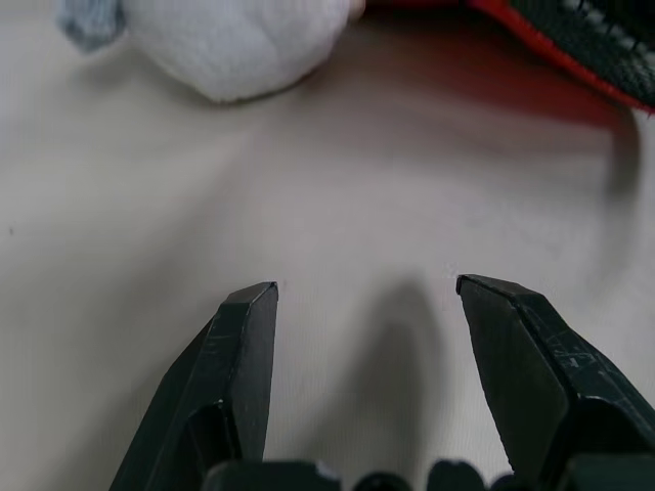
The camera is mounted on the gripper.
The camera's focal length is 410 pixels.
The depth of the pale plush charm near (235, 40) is 13.7 centimetres.
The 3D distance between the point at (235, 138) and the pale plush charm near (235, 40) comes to 3.4 centimetres.
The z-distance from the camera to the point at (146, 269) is 12.3 centimetres.
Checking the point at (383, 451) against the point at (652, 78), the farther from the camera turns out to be the point at (652, 78).
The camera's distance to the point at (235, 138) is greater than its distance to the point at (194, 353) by 8.3 centimetres.
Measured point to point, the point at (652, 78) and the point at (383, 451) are 15.9 centimetres apart.
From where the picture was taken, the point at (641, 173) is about 15.6 centimetres away.
